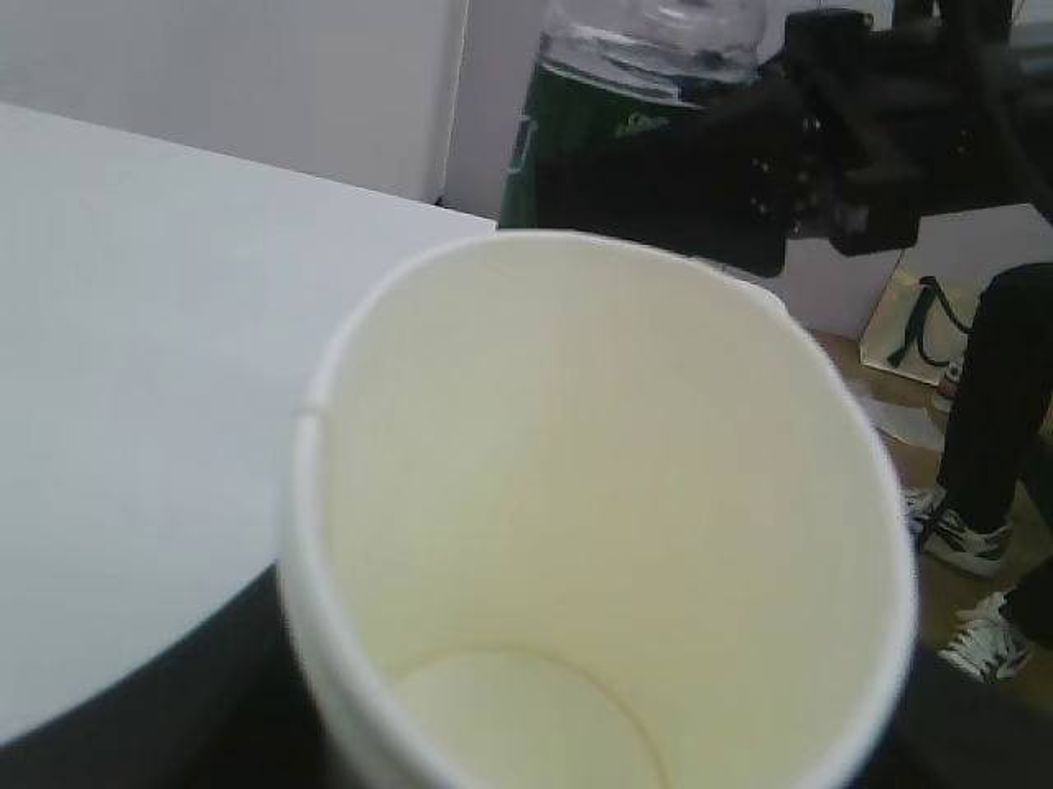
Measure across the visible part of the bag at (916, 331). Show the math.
Actual span ≈ 25.7 cm
Endpoints: (904, 375), (932, 277)
Span in pixels = √((932 - 904)² + (375 - 277)²) = 102 px
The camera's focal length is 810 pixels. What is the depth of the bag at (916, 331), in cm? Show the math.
Distance = focal length × actual span / span in pixels = 810 × 25.7 / 102 = 204.1 cm
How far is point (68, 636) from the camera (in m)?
0.238
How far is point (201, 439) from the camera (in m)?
0.318
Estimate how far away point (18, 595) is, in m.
0.246
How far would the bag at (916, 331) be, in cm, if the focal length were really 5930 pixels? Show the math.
Distance = focal length × actual span / span in pixels = 5930 × 25.7 / 102 = 1494.1 cm
